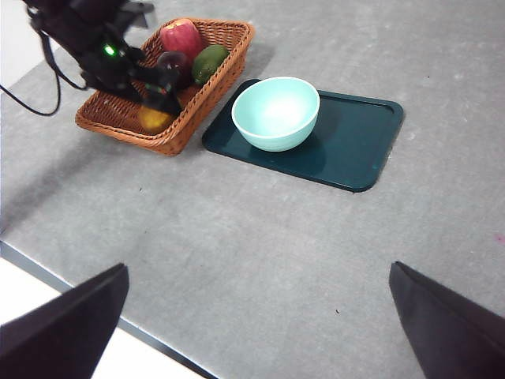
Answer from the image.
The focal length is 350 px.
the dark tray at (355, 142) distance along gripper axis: 371 mm.
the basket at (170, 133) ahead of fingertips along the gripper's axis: 376 mm.
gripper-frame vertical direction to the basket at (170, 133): Down.
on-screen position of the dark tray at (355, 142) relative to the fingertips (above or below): Above.
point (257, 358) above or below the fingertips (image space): Below.
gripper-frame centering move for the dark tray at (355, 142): 132 mm to the right, 45 mm down.
